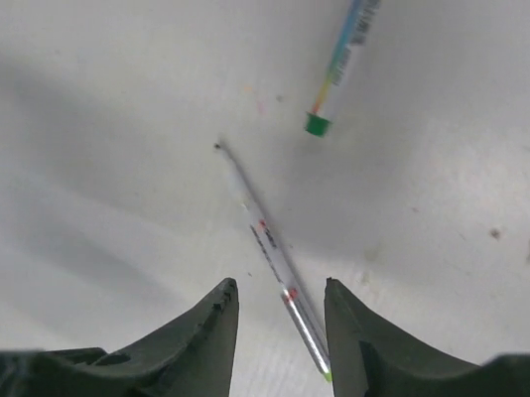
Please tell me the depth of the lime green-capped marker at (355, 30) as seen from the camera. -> 0.146m.
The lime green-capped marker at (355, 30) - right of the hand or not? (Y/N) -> Y.
